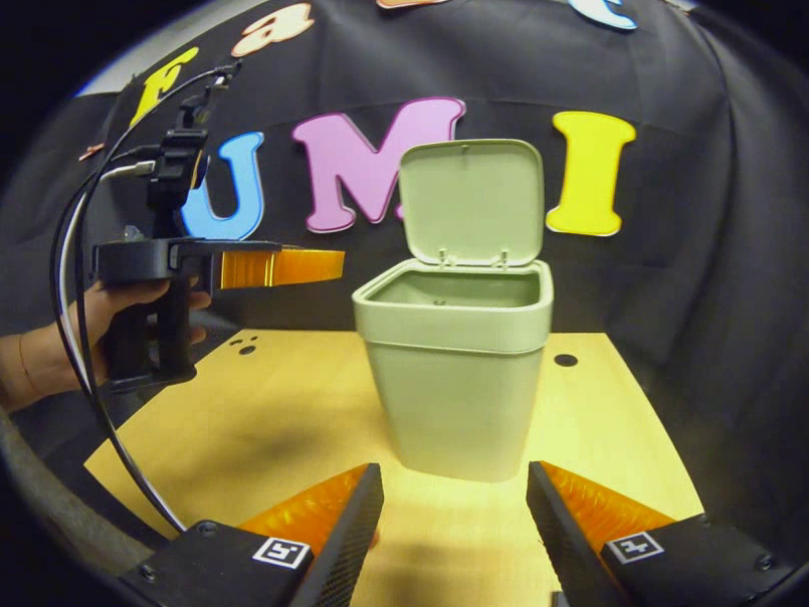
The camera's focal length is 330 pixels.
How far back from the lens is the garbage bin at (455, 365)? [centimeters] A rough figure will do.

approximately 29cm

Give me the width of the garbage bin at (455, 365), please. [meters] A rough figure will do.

approximately 0.18m

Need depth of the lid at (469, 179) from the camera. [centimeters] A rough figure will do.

approximately 38cm

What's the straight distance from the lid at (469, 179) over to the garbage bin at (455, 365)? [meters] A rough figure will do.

approximately 0.27m

